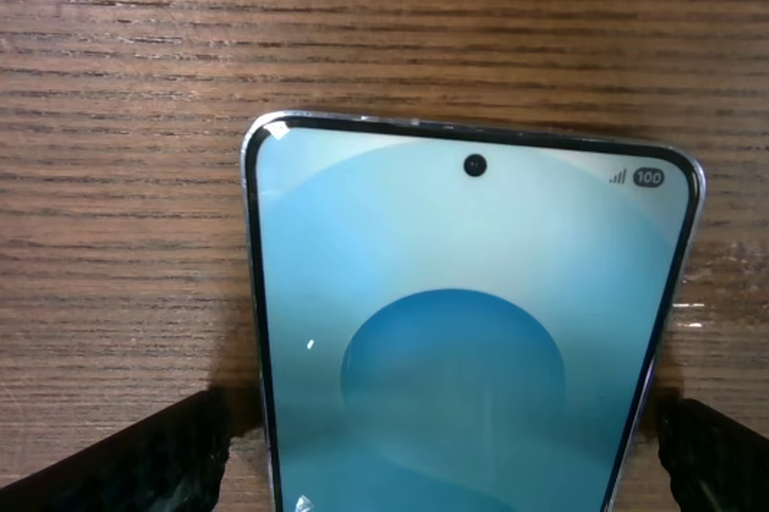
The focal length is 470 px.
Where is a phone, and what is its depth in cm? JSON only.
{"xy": [468, 247], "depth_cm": 7.6}
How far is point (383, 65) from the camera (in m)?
0.073
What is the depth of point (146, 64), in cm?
7.3
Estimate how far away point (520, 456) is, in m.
0.093
